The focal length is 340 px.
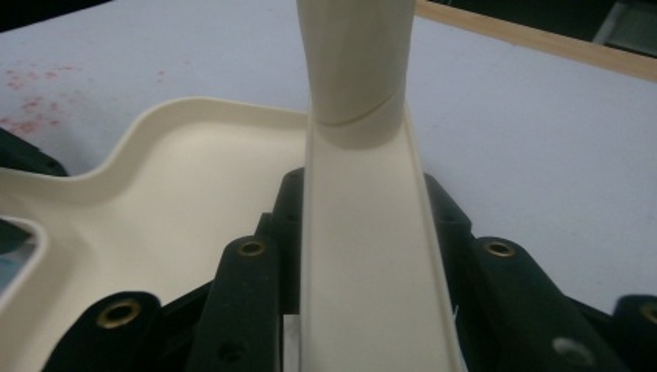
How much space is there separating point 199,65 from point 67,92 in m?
0.098

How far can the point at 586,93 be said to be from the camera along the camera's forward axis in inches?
9.69

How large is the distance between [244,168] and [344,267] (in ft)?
0.436

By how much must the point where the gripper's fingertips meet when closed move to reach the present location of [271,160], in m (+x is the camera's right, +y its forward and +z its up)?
(-0.042, 0.086, 0.021)

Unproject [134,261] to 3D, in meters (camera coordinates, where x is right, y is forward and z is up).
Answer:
(-0.085, 0.146, -0.033)

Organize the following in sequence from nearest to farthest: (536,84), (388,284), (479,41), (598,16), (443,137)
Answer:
(388,284), (443,137), (536,84), (479,41), (598,16)

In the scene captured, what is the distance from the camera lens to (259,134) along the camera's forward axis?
21.0cm

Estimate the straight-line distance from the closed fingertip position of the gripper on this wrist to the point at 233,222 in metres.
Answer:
0.080

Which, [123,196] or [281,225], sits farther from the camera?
[123,196]

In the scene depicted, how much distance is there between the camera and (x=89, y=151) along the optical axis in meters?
0.207

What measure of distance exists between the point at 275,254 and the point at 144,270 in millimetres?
100

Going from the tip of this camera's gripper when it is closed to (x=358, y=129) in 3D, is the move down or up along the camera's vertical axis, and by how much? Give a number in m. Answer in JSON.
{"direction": "up", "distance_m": 0.023}

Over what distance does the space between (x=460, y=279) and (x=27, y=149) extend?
0.181m

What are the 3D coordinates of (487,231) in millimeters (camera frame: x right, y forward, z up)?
(78, 165, -23)

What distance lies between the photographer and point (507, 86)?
0.255 metres

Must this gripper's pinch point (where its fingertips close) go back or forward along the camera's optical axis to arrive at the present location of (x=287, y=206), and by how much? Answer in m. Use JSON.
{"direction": "back", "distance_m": 0.024}

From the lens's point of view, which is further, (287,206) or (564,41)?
(564,41)

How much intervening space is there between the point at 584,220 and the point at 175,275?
0.647 feet

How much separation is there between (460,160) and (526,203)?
4.2 cm

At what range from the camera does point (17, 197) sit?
0.486 ft

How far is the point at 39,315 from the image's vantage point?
4.38 inches

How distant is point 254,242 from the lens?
74mm

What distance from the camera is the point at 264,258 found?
2.72 inches

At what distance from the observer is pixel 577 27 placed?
1.319 meters

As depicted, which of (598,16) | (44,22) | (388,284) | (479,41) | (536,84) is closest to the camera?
(388,284)

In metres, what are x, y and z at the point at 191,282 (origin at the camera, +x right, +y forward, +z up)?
(-0.056, 0.138, -0.040)
